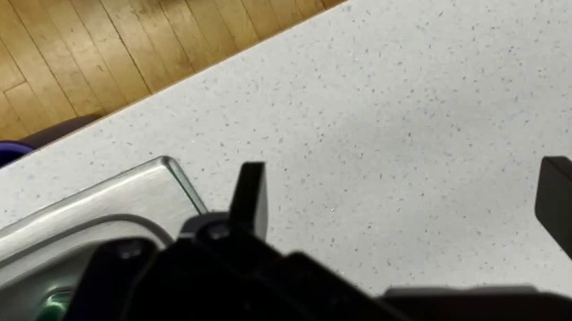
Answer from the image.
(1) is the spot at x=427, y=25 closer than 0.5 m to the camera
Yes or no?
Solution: Yes.
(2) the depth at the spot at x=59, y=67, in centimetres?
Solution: Approximately 117.2 cm.
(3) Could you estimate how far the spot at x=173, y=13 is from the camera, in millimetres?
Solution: Approximately 1165 mm.
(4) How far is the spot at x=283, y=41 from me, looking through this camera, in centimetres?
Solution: Approximately 36.8 cm.
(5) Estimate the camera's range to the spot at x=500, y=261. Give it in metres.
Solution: Approximately 0.432 m.
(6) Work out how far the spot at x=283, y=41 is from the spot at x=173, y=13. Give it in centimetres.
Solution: Approximately 87.6 cm.
